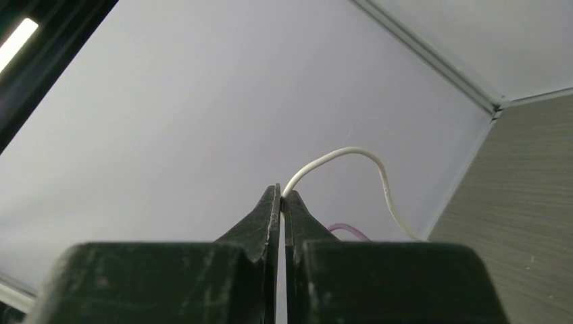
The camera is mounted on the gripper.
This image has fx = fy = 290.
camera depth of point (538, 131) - 622 millimetres.
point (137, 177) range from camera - 675 millimetres.
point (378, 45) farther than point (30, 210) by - 134 millimetres.
